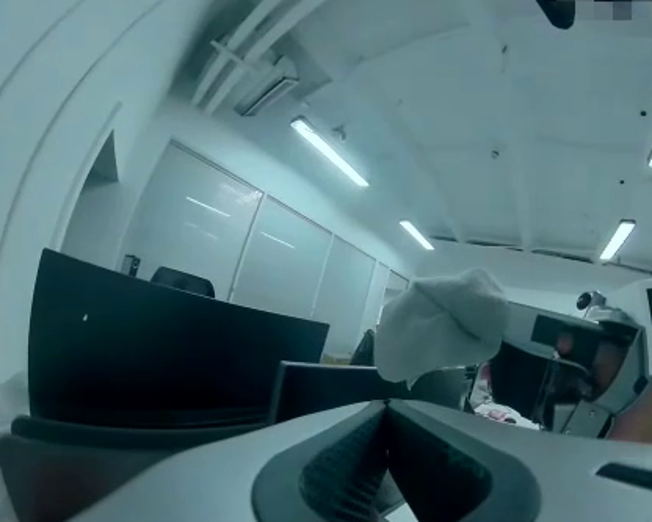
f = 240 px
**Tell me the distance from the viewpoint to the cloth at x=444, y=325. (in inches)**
6.5 in

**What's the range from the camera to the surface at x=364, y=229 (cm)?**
414.4 cm

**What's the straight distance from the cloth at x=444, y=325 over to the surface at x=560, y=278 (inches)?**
207.3 in

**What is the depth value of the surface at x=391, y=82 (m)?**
2.183 m

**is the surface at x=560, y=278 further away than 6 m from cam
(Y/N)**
N

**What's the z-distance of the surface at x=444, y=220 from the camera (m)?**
4.423 m

